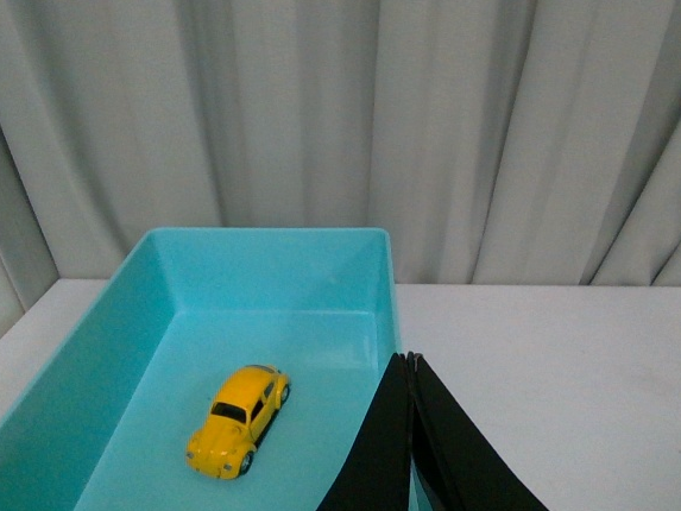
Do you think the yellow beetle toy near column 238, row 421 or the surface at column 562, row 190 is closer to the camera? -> The yellow beetle toy near column 238, row 421.
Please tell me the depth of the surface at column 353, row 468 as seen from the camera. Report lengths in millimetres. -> Approx. 67 mm.
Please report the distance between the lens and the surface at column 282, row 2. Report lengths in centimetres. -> Approx. 40.1 cm.
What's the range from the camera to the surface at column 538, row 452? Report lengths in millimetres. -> Approx. 385 mm.
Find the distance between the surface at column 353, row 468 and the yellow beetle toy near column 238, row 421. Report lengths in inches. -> Approx. 12.7 in.
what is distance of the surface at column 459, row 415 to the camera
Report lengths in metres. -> Approx. 0.078 m.
